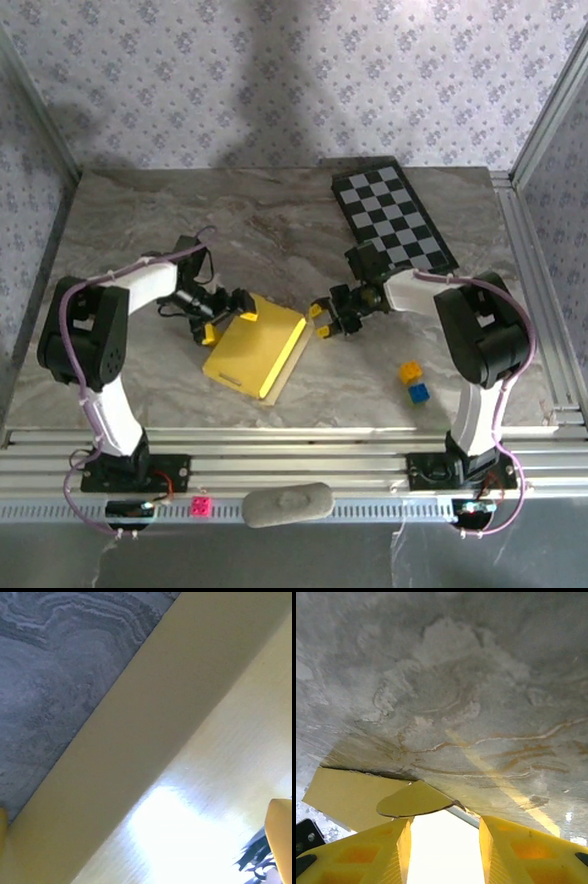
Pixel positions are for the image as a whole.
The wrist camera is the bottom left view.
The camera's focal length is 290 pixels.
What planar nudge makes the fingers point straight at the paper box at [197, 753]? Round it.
0.02 m to the right, 0.03 m up
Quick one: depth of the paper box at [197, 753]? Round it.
0.07 m
